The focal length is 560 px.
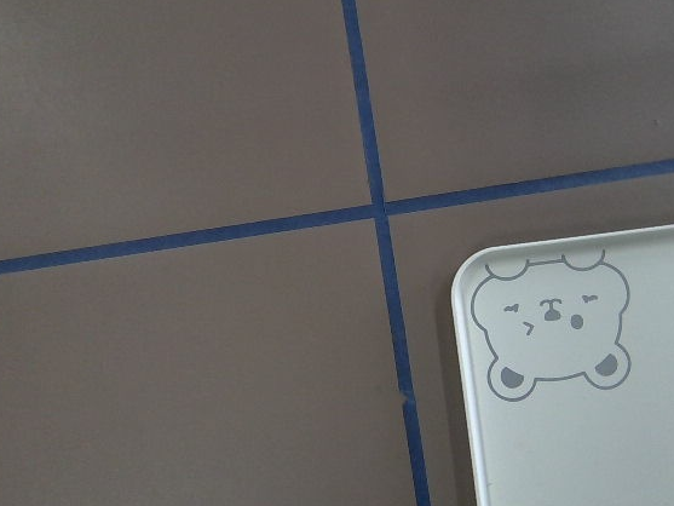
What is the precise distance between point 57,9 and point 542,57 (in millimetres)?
355

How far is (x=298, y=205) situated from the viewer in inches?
16.08

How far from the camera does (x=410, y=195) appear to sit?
0.41 metres

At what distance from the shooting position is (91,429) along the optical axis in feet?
1.34

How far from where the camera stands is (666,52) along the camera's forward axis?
0.40 meters

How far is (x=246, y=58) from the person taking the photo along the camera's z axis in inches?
16.30

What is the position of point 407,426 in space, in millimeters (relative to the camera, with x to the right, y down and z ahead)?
(50, 124, 399)

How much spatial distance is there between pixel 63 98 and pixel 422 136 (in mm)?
263

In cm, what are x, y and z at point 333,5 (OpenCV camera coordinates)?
(-0.3, -17.9, 41.3)

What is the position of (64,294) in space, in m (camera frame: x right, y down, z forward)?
(-0.197, 0.030, 0.412)

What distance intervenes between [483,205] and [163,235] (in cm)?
23.2

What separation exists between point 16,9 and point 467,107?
33.8 centimetres

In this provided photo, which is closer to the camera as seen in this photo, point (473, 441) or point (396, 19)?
point (473, 441)

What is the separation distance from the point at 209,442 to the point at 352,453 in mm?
103

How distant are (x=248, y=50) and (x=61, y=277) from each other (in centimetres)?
21.4

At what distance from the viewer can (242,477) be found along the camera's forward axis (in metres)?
0.40

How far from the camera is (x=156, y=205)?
0.41m

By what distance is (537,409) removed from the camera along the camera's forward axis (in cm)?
39.3

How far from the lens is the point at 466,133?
40.6 centimetres

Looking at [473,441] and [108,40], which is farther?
[108,40]

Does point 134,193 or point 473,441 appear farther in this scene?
point 134,193
